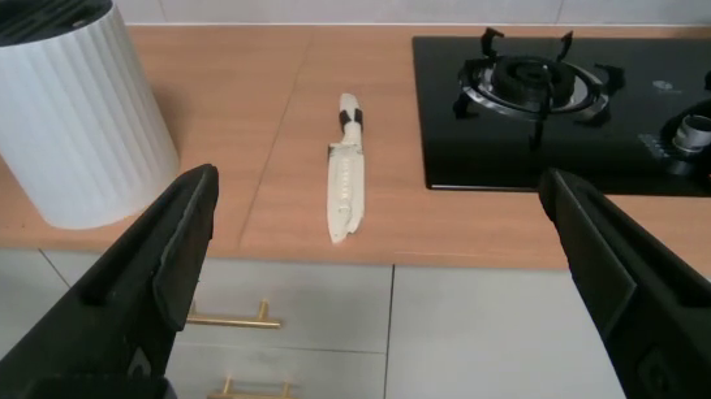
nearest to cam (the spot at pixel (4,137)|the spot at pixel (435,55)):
the spot at pixel (4,137)
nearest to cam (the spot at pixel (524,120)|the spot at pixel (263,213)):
the spot at pixel (263,213)
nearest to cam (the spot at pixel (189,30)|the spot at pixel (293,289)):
the spot at pixel (293,289)
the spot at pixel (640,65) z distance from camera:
64 cm
